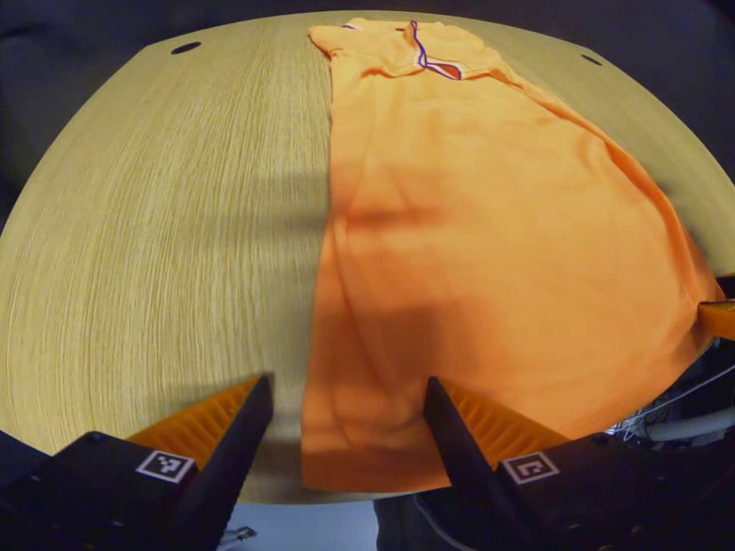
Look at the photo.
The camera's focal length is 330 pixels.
Q: Does the camera see the point at <236, 88> at a greater distance than the point at <567, 230>? True or false?
A: True.
Q: Report the depth value at the point at <84, 309>. [centimeters]
A: Approximately 14.9 centimeters.
Q: How far into the scene is the orange shirt at <497, 240>, counting from the camera? [centimeters]
A: Approximately 18.3 centimeters.
Q: The wooden table at <158, 240> is how far from the camera? [centimeters]
A: Approximately 17.7 centimeters.
Q: The wooden table at <158, 240> and the orange shirt at <497, 240>: distance? [centimeters]
A: Approximately 21.8 centimeters.
Q: Which of the point at <482, 99> or the point at <496, 188> is the shorter distance from the camera?
A: The point at <496, 188>.
